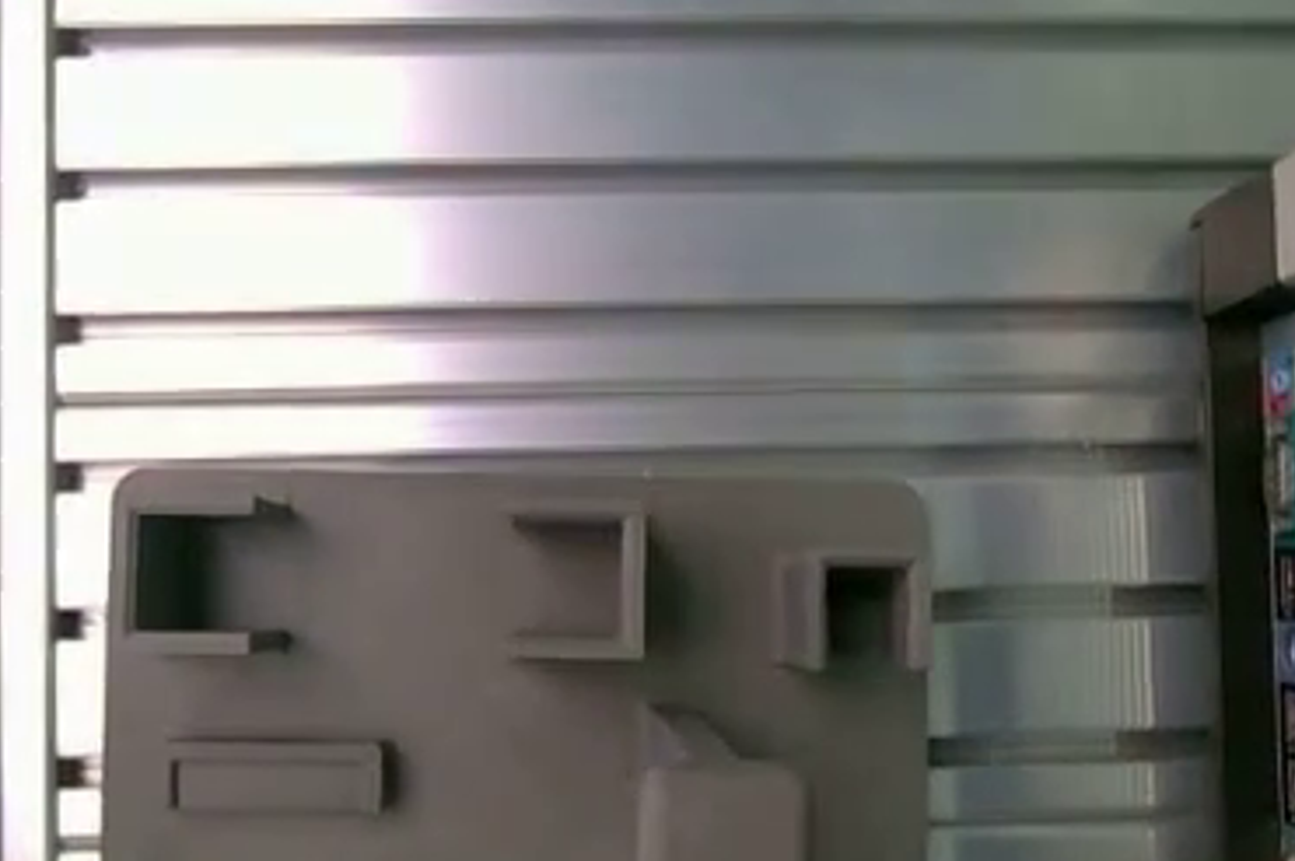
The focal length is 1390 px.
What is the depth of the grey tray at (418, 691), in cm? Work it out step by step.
True size ~ 21.9 cm
Edge pixels: (98, 825), (924, 844)
Apparent size = sqrt((924 - 98)**2 + (844 - 825)**2) = 826 px
Depth = focal length * true size / apparent size = 1390 * 21.9 / 826 = 36.9 cm
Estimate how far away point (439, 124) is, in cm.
38.1
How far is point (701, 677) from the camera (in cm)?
37.1
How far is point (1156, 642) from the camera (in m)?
0.381
